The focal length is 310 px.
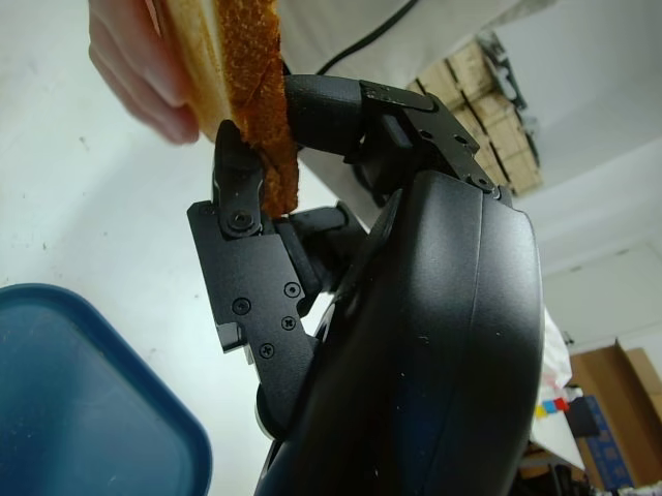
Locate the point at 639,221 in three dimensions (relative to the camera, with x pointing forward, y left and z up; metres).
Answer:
(3.541, -3.694, 0.261)

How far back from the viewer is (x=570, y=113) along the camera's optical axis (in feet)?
9.886

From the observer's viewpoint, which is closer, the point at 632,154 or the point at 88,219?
the point at 88,219

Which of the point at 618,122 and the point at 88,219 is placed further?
the point at 618,122

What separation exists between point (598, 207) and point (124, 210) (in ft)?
15.261

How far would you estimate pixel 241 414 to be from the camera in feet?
0.785

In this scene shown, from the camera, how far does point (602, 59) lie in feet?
8.958

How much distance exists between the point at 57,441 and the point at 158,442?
54 millimetres

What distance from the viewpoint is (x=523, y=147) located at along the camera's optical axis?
2.910 m

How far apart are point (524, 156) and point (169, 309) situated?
3503 mm

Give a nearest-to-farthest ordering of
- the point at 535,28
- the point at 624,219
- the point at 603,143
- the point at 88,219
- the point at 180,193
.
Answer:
1. the point at 88,219
2. the point at 180,193
3. the point at 535,28
4. the point at 603,143
5. the point at 624,219

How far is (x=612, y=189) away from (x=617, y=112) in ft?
2.836

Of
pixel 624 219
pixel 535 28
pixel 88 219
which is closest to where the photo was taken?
pixel 88 219

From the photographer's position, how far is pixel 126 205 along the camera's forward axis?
0.800 feet

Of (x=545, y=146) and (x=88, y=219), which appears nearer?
(x=88, y=219)

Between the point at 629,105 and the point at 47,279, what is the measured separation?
14.264 ft

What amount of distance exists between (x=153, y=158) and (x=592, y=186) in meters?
4.420

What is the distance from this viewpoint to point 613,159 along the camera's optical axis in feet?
10.476

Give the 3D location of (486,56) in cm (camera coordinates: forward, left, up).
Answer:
(270.2, -143.4, 164.0)

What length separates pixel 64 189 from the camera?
21.5cm

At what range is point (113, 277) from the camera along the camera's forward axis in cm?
21.4

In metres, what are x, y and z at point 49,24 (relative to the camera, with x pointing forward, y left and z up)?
(0.260, 0.237, 0.191)

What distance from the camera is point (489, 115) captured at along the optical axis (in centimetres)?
284.7
